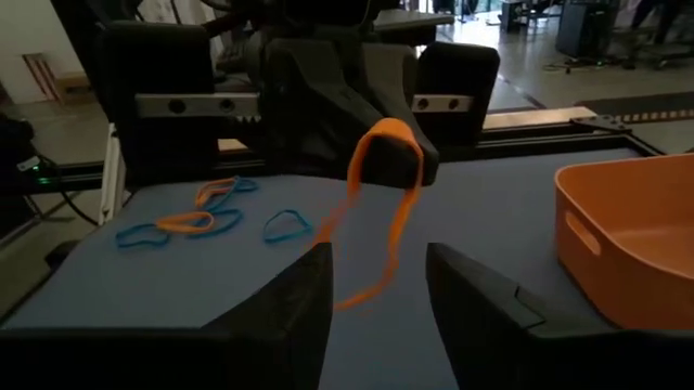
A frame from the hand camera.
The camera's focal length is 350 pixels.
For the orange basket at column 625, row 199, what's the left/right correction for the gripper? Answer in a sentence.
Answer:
To be in line with the orange basket, the fingertips should slide 10.0 inches to the right.
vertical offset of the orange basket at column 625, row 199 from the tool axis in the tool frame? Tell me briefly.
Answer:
Go 2.5 inches down.
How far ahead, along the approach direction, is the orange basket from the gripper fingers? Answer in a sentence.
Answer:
For the fingertips to be even with the orange basket, the arm must advance 8.5 inches.
